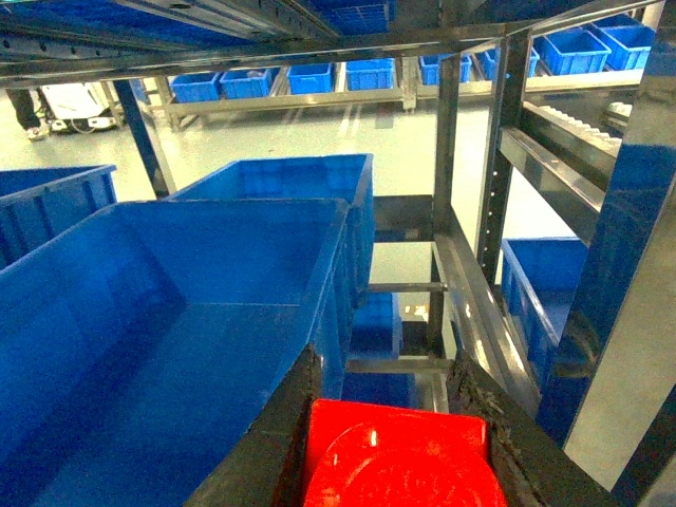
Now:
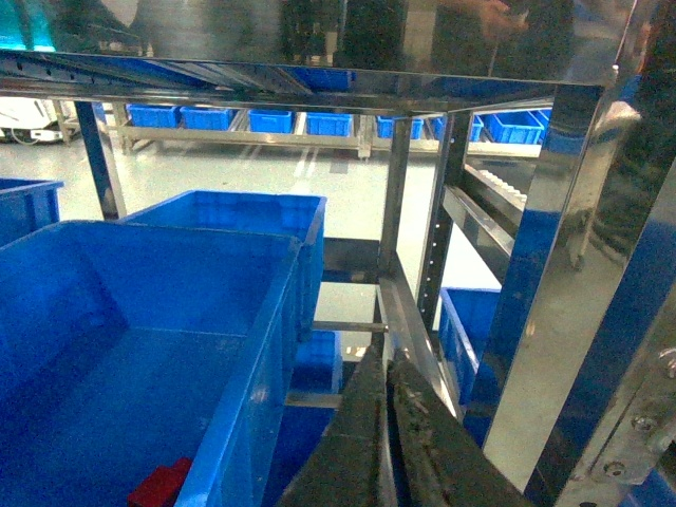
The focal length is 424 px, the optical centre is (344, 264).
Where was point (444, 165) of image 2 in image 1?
[499, 105]
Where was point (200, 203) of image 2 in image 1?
[245, 173]
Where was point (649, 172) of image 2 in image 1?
out of view
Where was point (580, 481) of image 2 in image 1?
out of view
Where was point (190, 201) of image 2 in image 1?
[235, 171]
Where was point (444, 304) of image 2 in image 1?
[506, 257]
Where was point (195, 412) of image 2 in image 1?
[257, 384]
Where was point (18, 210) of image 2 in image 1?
[78, 197]
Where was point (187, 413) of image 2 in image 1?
[249, 386]
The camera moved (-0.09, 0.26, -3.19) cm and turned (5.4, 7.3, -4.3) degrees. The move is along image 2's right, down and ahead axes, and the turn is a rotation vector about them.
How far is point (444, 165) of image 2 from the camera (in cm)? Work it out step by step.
Match in image 1: (499, 105)
Lens distortion: small
With the camera's turn undone = (499, 105) rotated by (-5.4, -7.3, 4.3) degrees = (446, 163)
Parallax in x = 446 - 444 = 2 px, too small to triangulate
Depth ≈ 88.6 cm
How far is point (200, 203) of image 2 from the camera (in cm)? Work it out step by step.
Match in image 1: (245, 173)
Lens distortion: small
With the camera's turn undone = (245, 173) rotated by (-5.4, -7.3, 4.3) degrees = (194, 202)
Parallax in x = 194 - 200 = -6 px, too small to triangulate
Depth ≈ 99.8 cm
